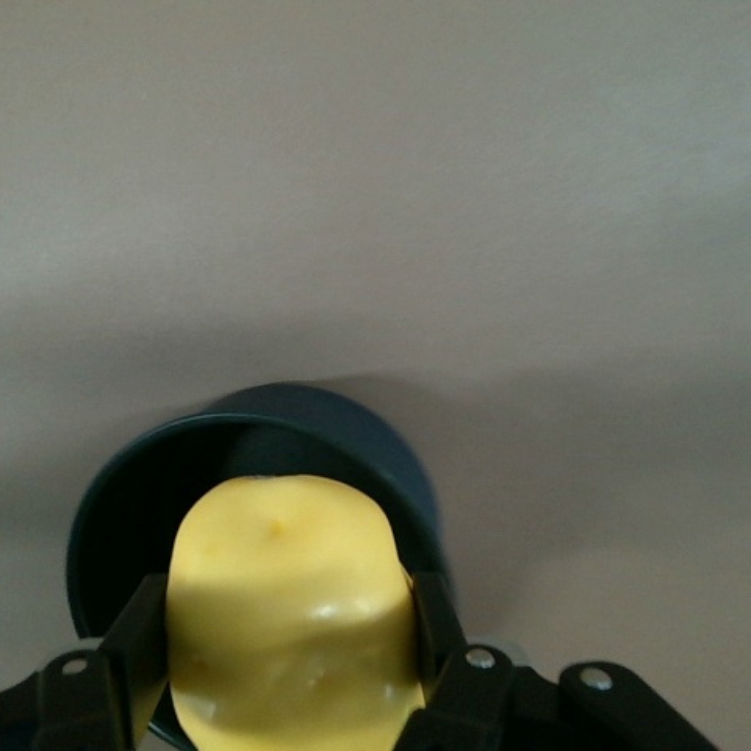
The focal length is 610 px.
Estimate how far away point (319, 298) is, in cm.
30.9
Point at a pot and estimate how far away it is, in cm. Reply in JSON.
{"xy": [135, 501], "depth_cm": 30.6}
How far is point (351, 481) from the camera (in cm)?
32.6
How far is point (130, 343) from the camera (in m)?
0.331
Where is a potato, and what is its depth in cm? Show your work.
Location: (293, 610)
Edges: (166, 613), (413, 613)
Apparent span = 413 - 166 = 247 px
Physical span: about 5.6 cm
Depth = focal length * physical span / apparent span = 610 * 5.6 / 247 = 13.8 cm
